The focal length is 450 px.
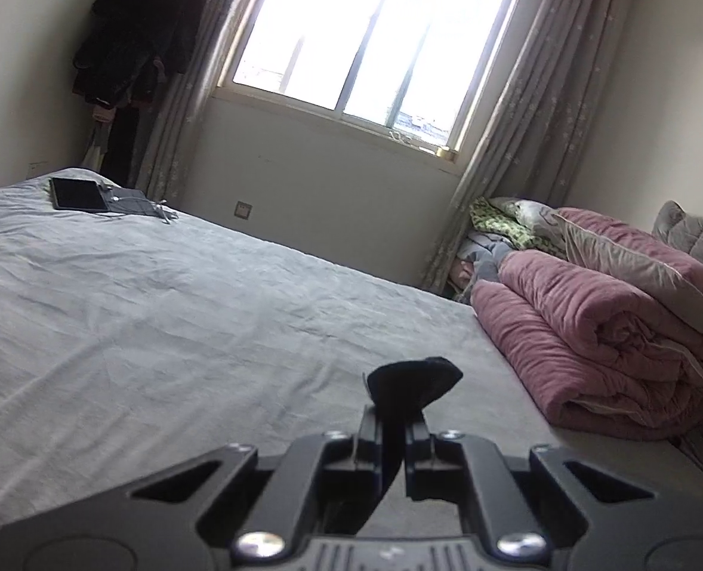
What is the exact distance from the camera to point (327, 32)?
89.82 inches

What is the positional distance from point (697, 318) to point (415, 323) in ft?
2.31

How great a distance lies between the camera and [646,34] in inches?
70.80

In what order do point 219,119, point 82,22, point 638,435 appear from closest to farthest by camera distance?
point 638,435 < point 82,22 < point 219,119

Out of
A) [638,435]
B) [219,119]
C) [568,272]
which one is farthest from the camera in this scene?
[219,119]

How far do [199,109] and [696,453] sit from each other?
8.299ft

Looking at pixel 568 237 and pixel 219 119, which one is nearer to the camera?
pixel 568 237

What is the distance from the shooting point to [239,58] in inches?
89.03

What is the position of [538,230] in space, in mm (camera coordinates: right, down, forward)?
(737, -227, 1658)

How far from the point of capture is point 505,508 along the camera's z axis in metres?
0.06

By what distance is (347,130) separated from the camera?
2.31 m

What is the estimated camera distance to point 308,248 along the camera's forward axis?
2446mm

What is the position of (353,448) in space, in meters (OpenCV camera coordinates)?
(0.000, 0.038, 0.101)

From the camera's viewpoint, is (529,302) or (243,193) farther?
(243,193)

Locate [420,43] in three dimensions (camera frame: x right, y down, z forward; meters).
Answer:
(0.370, -1.412, 2.304)

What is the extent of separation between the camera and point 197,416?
519mm

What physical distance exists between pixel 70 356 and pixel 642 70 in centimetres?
261.8

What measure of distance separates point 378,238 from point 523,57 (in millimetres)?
1277

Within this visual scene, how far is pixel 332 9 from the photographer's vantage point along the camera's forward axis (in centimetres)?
223.6

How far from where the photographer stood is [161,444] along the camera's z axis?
0.45m

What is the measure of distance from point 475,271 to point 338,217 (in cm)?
86.0

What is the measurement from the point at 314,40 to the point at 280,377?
224.7 cm

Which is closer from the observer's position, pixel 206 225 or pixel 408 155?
pixel 206 225
